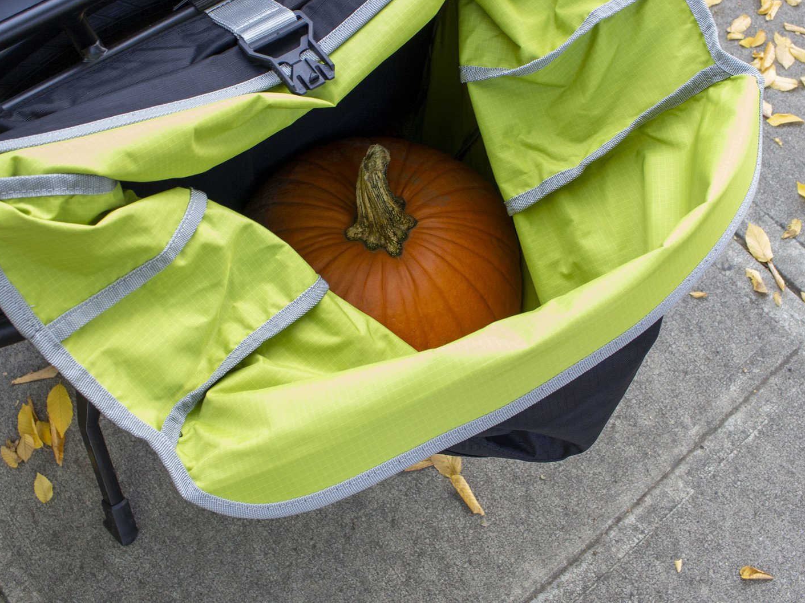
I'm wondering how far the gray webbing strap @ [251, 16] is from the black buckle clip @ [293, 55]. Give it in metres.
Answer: Best guess: 0.047 m.
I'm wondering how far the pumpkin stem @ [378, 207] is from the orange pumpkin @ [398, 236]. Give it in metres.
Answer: Best guess: 0.042 m.
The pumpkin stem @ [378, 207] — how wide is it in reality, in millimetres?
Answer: Around 43 mm across.
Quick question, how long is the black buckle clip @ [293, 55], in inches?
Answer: Around 2.9 in long.
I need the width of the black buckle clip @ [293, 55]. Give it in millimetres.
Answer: Approximately 44 mm.
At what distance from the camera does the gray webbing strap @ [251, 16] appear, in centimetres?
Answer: It's about 74.5 cm away.
